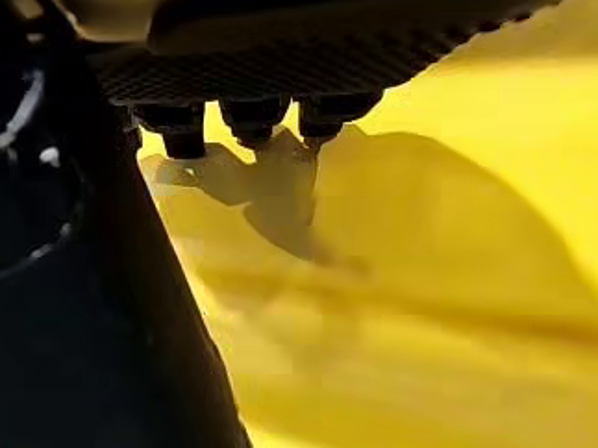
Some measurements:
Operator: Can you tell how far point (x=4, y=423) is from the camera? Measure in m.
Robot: Around 0.057 metres.
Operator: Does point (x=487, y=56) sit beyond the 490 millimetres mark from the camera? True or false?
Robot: False
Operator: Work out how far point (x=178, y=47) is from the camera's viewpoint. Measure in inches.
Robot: Maybe 2.6 inches.
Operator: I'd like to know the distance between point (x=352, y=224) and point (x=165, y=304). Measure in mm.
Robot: ~107 millimetres
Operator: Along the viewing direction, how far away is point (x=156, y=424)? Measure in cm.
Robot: Close to 6.3 centimetres.
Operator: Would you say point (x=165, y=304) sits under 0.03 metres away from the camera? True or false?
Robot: False
